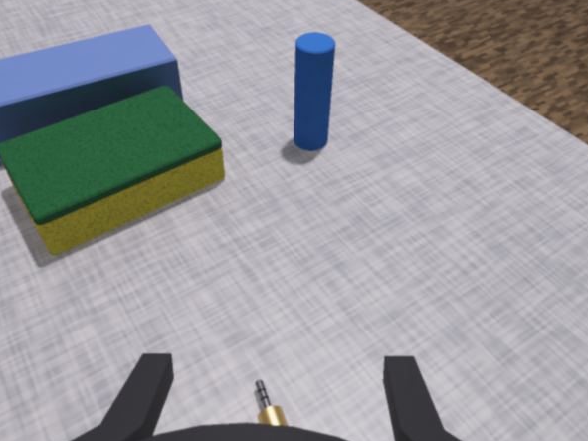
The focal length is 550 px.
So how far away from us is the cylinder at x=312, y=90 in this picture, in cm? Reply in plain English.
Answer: From the lens, the cylinder at x=312, y=90 is about 29.9 cm away.
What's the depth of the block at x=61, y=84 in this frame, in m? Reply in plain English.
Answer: Measured from the camera, the block at x=61, y=84 is 0.306 m away.
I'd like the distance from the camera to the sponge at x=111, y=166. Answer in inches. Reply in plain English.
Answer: The distance between the lens and the sponge at x=111, y=166 is 10.9 in.
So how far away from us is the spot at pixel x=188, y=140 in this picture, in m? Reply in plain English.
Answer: The spot at pixel x=188, y=140 appears at a camera distance of 0.292 m.
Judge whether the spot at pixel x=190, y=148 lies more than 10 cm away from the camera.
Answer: Yes
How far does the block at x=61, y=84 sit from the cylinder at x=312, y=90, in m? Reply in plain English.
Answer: Straight-line distance, the cylinder at x=312, y=90 to the block at x=61, y=84: 0.142 m.
